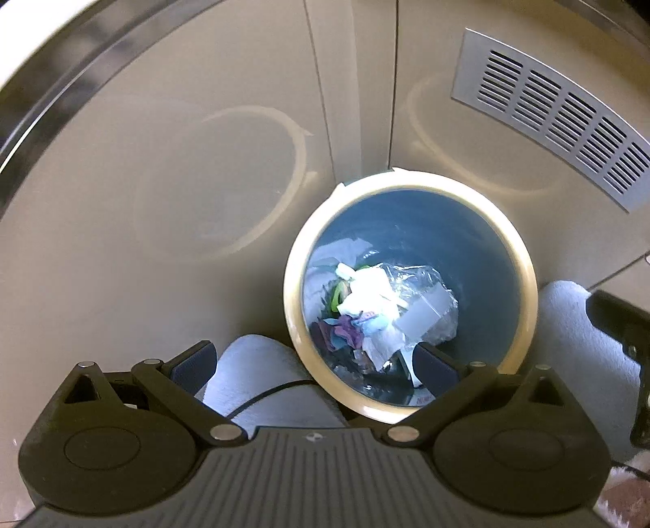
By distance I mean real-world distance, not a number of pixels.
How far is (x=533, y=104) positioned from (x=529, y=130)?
31mm

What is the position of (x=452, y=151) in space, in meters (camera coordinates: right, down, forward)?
(0.159, -0.150, 0.319)

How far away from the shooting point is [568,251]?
0.296 m

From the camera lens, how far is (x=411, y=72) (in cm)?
25.2

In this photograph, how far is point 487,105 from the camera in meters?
0.231

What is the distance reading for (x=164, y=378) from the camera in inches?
3.20

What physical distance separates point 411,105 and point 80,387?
368 mm

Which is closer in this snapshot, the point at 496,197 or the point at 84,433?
the point at 84,433

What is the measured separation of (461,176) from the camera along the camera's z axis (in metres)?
0.344

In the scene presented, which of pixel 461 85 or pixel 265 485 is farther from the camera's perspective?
pixel 461 85

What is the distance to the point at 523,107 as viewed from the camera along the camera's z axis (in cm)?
20.3

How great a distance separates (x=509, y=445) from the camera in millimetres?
49

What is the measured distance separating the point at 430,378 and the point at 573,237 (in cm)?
32.1

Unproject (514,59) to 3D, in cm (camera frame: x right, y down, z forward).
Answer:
(16.4, -18.3, 16.8)

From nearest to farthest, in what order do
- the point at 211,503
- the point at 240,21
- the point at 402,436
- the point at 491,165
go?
the point at 211,503, the point at 402,436, the point at 240,21, the point at 491,165

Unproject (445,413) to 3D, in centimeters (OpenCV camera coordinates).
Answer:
(3.2, 3.5, 6.7)

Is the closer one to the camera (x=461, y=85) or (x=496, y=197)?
(x=461, y=85)

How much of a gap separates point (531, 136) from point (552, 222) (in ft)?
0.405

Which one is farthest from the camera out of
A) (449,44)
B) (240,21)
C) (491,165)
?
(491,165)

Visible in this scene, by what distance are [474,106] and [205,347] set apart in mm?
311

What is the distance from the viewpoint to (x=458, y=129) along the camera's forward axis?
0.284 meters

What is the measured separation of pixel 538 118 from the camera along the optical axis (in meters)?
0.199
